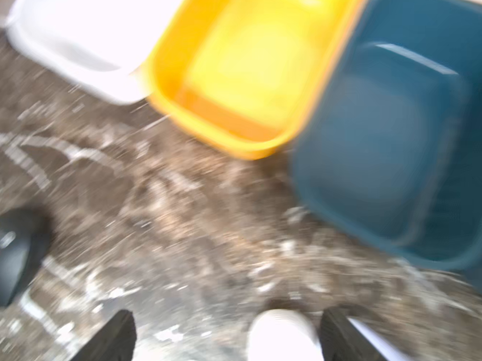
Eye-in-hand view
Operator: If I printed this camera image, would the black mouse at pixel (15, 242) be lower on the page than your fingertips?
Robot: No.
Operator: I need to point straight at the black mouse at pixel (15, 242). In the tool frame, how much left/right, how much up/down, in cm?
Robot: Move the gripper 21.0 centimeters to the left and 6.7 centimeters down.
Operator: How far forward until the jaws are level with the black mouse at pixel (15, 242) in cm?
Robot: Close to 12.6 centimeters.
